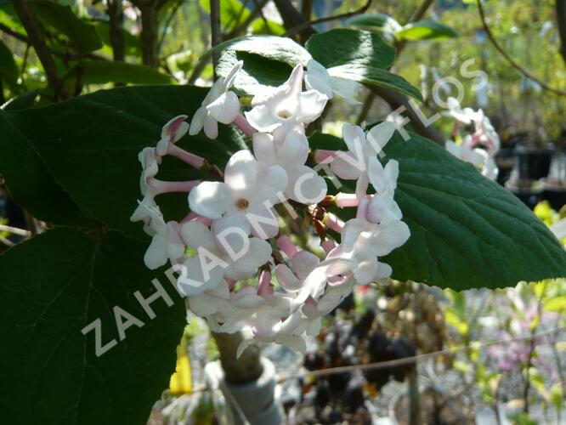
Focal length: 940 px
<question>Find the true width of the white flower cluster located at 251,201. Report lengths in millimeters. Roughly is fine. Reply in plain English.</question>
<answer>I'd estimate 65 millimetres.</answer>
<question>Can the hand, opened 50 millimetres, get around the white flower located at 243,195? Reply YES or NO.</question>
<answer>YES</answer>
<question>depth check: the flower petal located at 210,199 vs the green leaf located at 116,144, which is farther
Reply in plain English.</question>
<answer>The green leaf, by depth.</answer>
